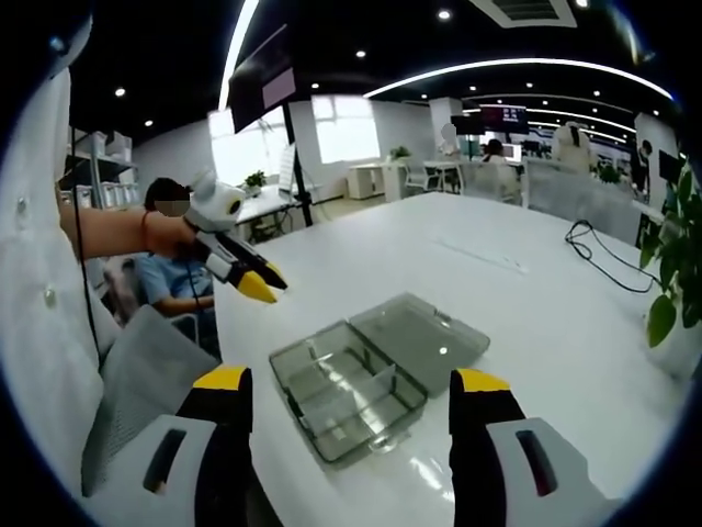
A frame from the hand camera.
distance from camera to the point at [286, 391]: 8.6 inches
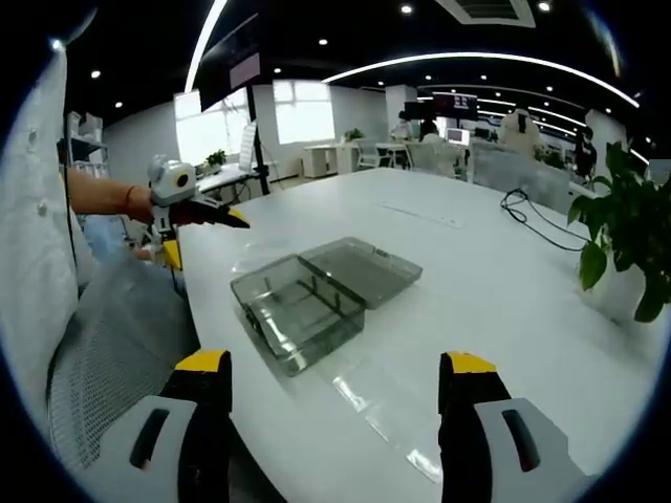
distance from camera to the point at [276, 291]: 13.3 inches
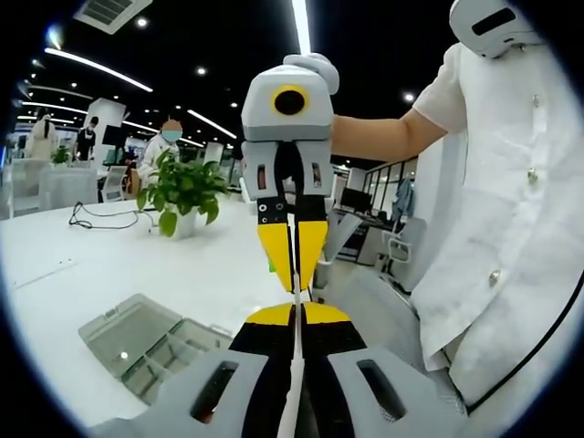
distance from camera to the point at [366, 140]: 10.9 inches
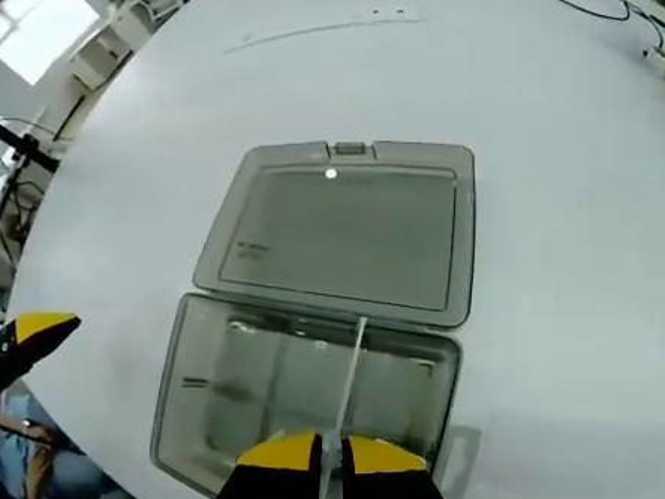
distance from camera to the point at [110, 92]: 22.4 inches
